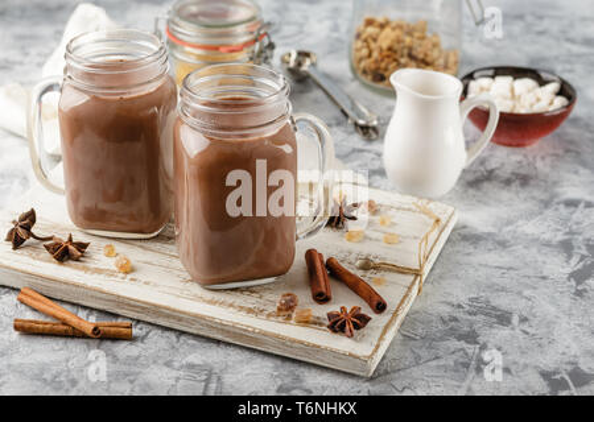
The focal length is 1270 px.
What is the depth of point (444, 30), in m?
1.07
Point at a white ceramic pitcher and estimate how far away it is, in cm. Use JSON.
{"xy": [430, 132], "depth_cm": 90.2}
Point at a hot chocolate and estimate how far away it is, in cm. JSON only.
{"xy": [239, 174], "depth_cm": 75.7}
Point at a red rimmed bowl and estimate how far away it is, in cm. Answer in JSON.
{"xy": [522, 121], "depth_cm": 97.3}
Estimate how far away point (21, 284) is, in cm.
82.1
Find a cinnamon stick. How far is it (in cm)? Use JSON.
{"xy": [71, 331], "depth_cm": 78.8}
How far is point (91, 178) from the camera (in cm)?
81.3
